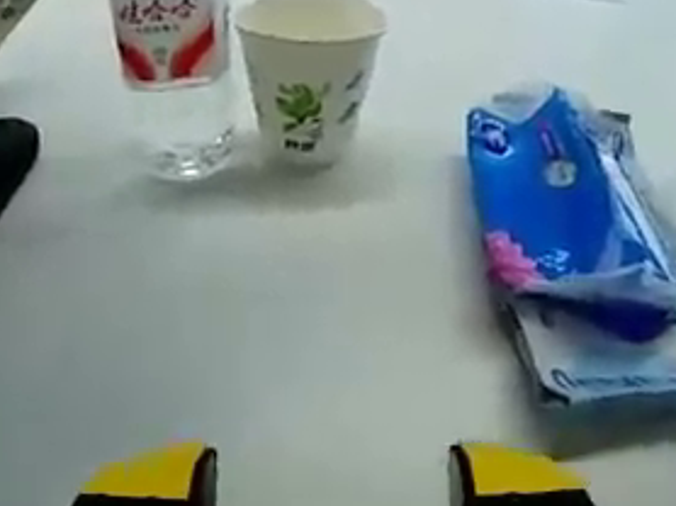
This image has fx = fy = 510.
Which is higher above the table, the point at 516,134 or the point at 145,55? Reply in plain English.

The one that's higher is the point at 145,55.

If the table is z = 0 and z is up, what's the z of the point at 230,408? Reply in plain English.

Measured up from the table, the point at 230,408 is at 0mm.

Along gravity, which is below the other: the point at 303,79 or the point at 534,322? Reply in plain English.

The one that's lower is the point at 534,322.

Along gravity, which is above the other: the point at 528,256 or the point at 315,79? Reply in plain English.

The one that's higher is the point at 315,79.

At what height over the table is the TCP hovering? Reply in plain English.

To bring its tips level with the table, the hand must descend 57mm.

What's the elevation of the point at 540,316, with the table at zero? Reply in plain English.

Relative to the table, the height of the point at 540,316 is 16mm.

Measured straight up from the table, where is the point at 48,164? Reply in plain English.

Relative to the table, the height of the point at 48,164 is 0mm.

